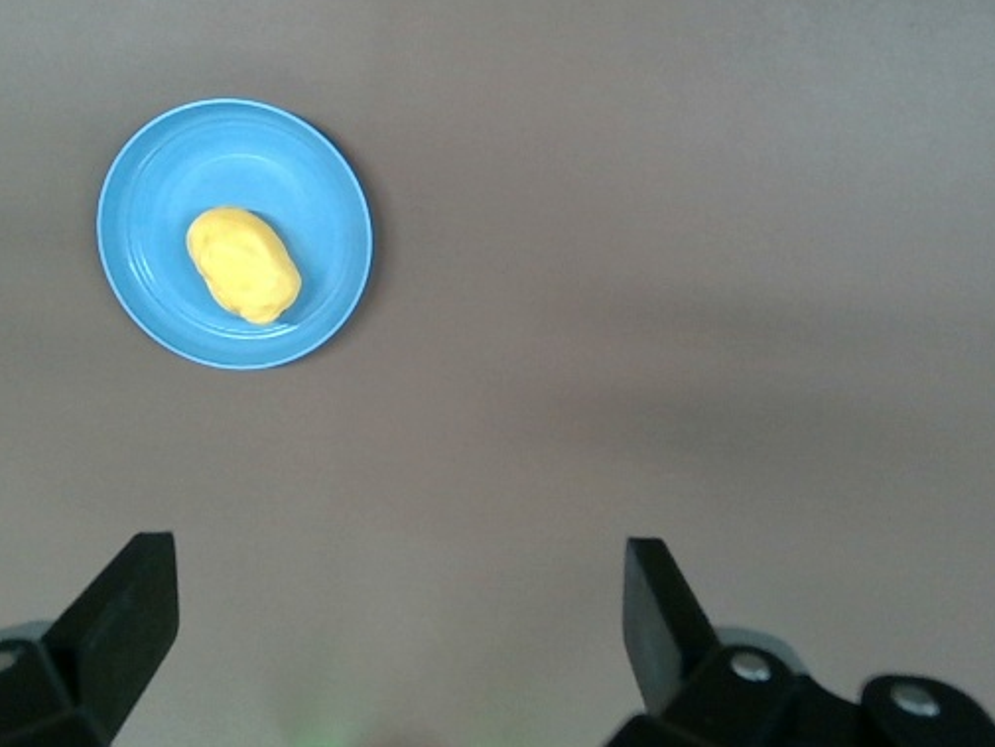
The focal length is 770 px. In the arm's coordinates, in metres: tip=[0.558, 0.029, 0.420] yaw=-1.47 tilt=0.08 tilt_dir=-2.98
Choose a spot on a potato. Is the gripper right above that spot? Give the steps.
Potato: at (245, 265)
Where the gripper would land: (435, 248)
Offset right in the picture ≈ -0.131 m
Offset up in the picture ≈ -0.002 m
Picture right, in the arm's axes = (cos(yaw), sin(yaw)) = (cos(-1.47), sin(-1.47)) = (0.101, -0.995)
Picture up, in the arm's axes = (-sin(yaw), cos(yaw)) = (0.995, 0.101)
Move = offset right · picture right + offset up · picture up = -0.131 · (0.101, -0.995) + (-0.002) · (0.995, 0.101) = (-0.015, 0.130) m
New position = tip + move = (0.558, 0.029) + (-0.015, 0.130) = (0.543, 0.159) m
Distance to move = √((-0.015)² + 0.130²) = 0.131 m
Lined up (within 0.02 m)? 0.131 ≥ 0.02, so no
